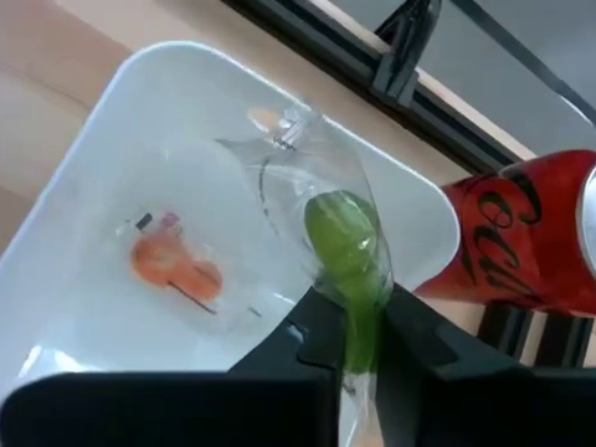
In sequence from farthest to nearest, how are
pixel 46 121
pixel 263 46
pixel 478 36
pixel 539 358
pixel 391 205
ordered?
1. pixel 478 36
2. pixel 539 358
3. pixel 263 46
4. pixel 46 121
5. pixel 391 205

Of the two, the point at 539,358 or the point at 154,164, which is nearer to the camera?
the point at 154,164

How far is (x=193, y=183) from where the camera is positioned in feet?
0.68

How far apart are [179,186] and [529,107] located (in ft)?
5.20

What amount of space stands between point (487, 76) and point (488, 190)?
1450 mm

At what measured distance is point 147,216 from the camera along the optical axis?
0.646 ft

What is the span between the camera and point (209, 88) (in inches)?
5.66

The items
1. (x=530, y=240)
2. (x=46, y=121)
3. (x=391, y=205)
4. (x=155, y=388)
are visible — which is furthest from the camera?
(x=46, y=121)

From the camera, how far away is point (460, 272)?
0.17 meters

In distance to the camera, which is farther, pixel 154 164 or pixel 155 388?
pixel 154 164

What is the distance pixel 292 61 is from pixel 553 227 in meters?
0.16

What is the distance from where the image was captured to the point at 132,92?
13.8cm

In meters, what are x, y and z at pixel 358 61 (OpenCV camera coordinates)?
(0.035, -0.092, 0.229)

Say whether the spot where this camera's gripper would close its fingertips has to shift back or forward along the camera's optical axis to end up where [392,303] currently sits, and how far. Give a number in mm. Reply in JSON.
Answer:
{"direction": "back", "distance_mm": 26}

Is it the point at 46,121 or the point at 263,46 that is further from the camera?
the point at 263,46

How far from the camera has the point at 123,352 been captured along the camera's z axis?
0.619 feet

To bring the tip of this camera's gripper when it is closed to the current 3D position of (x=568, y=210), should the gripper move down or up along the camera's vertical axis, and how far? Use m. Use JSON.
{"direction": "up", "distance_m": 0.022}

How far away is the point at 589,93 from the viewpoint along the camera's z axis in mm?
1533

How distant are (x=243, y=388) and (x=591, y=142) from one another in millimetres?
1914

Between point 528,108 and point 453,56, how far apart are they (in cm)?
35.7

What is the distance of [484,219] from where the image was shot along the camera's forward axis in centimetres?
16.1

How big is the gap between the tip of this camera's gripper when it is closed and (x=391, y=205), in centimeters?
7.0

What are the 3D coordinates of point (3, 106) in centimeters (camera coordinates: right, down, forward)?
(-13.2, -5.3, 18.8)

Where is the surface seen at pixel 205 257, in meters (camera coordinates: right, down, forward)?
(-0.045, 0.017, 0.202)

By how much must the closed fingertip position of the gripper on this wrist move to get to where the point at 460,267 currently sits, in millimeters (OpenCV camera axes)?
(54, 2, 66)

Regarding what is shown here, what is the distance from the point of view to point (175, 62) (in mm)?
135

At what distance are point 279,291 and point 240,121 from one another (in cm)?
8.9
